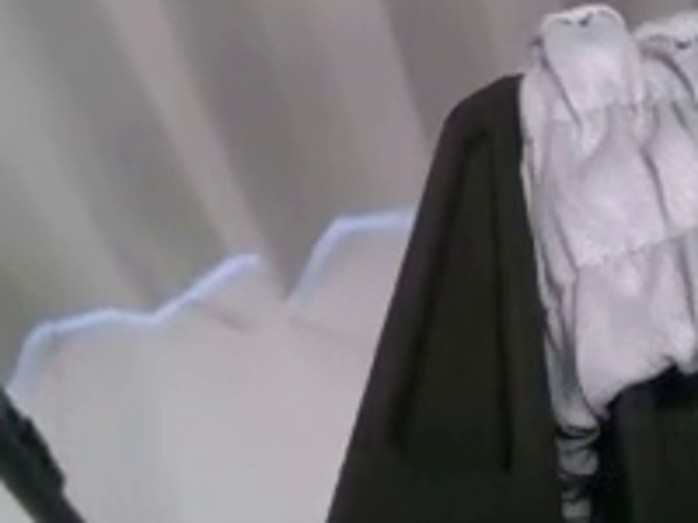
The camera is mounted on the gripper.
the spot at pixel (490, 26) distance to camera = 4 feet
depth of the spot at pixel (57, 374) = 5 feet
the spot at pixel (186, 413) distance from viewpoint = 5 feet
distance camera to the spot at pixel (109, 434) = 5 feet
